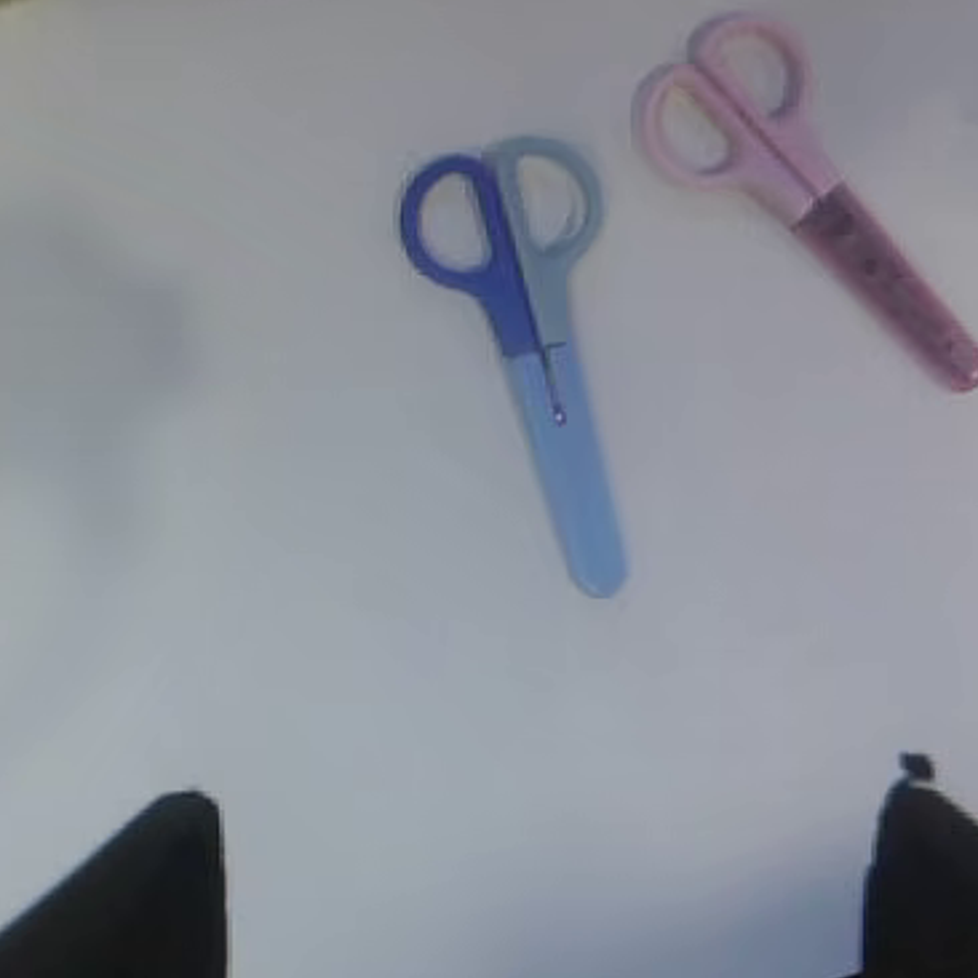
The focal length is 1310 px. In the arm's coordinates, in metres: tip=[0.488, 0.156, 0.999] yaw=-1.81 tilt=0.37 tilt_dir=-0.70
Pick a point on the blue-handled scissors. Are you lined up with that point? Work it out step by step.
Blue-handled scissors: pixel (530, 340)
Going straight down, the gripper lands at: (387, 635)
Offset right in the picture: about 0.037 m
Offset up in the picture: about 0.078 m
Picture right, in the arm's axes = (cos(yaw), sin(yaw)) = (cos(-1.81), sin(-1.81)) = (-0.237, -0.972)
Picture up, in the arm's axes = (-sin(yaw), cos(yaw)) = (0.972, -0.237)
Move = offset right * picture right + offset up * picture up = 0.037 * (-0.237, -0.972) + 0.078 * (0.972, -0.237) = (0.067, -0.054) m
Target = tip + move = (0.488, 0.156) + (0.067, -0.054) = (0.555, 0.102) m
Length of the move = sqrt(0.067^2 + (-0.054)^2) = 0.086 m
Lined up (within 0.02 m)? 0.086 >= 0.02, so no
